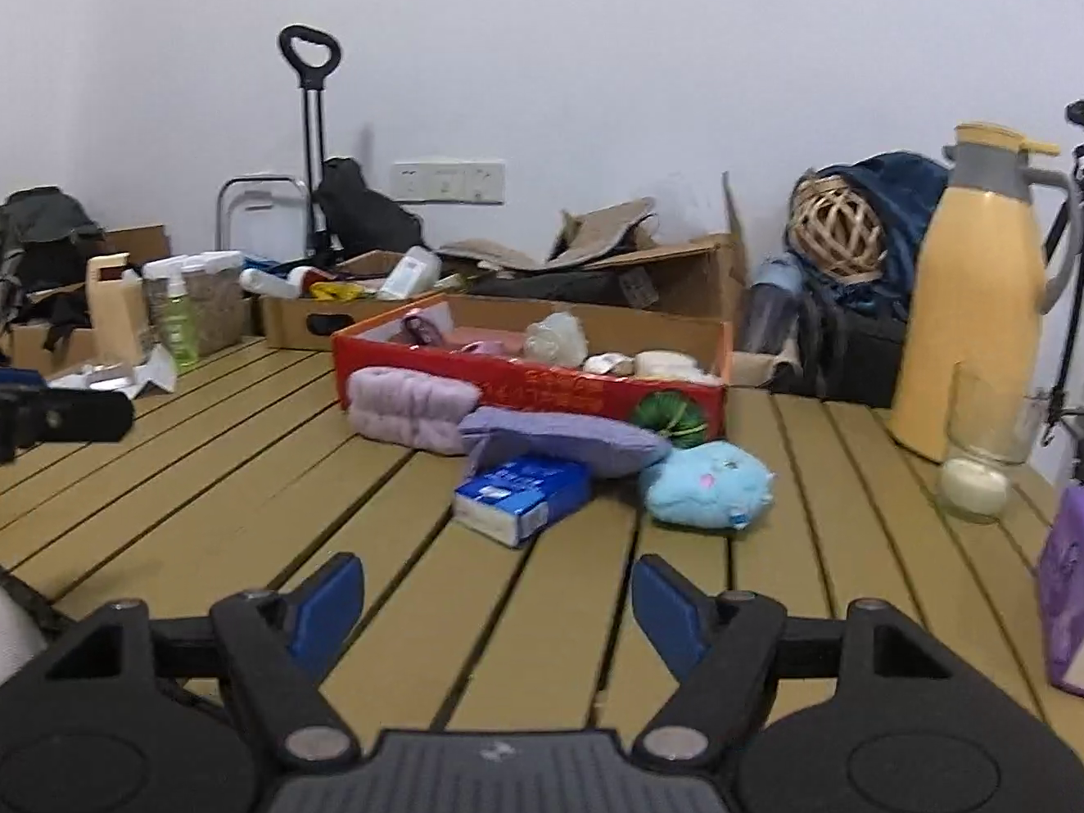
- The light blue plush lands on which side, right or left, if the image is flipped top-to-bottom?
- Right.
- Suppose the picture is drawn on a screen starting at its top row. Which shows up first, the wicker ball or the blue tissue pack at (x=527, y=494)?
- The wicker ball.
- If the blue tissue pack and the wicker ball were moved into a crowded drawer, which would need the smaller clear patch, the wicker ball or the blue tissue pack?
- The blue tissue pack.
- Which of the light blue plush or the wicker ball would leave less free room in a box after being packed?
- The wicker ball.
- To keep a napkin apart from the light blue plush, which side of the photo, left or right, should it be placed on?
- Left.
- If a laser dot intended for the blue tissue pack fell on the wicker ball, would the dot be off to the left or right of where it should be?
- Right.
